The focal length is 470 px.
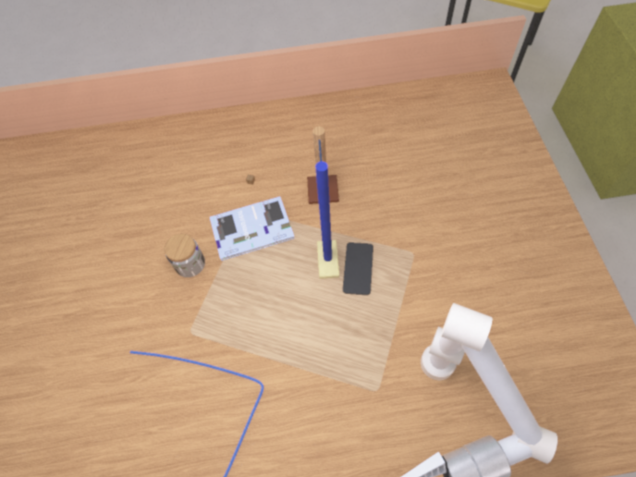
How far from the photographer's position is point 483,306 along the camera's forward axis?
1127mm

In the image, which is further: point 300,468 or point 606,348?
point 606,348

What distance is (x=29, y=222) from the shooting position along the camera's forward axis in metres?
1.323

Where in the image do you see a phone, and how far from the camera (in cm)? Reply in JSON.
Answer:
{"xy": [358, 268], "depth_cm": 118.6}

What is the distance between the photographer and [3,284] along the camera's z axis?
1227mm

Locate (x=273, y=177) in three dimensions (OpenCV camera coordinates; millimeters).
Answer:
(-128, -176, 1360)

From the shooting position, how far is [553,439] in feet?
2.730

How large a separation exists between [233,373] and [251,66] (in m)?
0.873

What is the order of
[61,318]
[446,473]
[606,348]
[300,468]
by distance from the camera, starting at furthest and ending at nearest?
[61,318] > [606,348] > [300,468] > [446,473]

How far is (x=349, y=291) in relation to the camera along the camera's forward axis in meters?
1.155

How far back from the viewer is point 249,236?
124.7cm

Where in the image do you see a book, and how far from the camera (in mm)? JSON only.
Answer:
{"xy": [250, 228], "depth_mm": 1258}

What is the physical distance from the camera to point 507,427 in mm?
986

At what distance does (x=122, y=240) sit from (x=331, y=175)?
0.595 meters

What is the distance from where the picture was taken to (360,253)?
1207 millimetres

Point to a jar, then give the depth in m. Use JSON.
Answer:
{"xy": [184, 255], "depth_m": 1.131}

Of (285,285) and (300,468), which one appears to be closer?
(300,468)

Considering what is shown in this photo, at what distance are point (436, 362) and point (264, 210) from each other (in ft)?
1.962

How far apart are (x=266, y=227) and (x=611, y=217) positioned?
5.281ft

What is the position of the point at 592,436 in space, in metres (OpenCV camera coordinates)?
(0.572, 0.413, 0.969)
